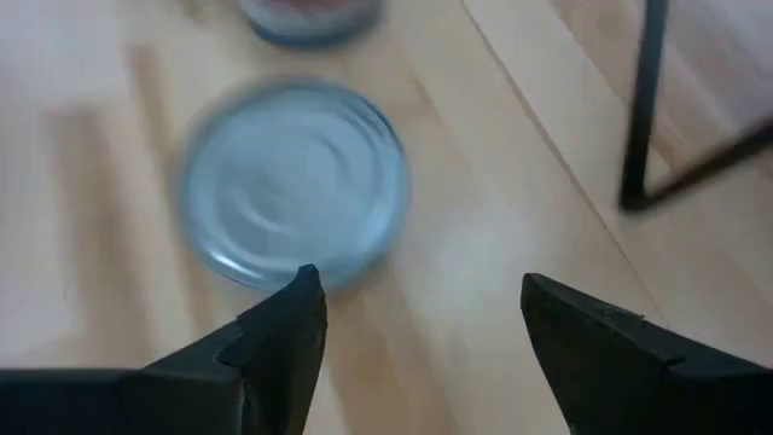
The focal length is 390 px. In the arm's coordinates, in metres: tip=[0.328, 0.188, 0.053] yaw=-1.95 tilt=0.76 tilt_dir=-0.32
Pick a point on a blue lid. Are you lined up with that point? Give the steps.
Blue lid: at (290, 181)
Where the gripper would land if lowered vertically: (426, 314)
Error right in the image ~ -0.049 m
Error up in the image ~ 0.042 m
Image right, in the arm's axes = (cos(yaw), sin(yaw)) = (cos(-1.95), sin(-1.95)) = (-0.370, -0.929)
Image up, in the arm's axes = (-sin(yaw), cos(yaw)) = (0.929, -0.370)
Move = error right * image right + error up * image up = -0.049 * (-0.370, -0.929) + 0.042 * (0.929, -0.370) = (0.057, 0.030) m
Goal = tip + move = (0.328, 0.188) + (0.057, 0.030) = (0.385, 0.218) m
Length of the move = sqrt(0.057**2 + 0.030**2) = 0.064 m
Lined up (within 0.02 m)? 0.064 >= 0.02, so no
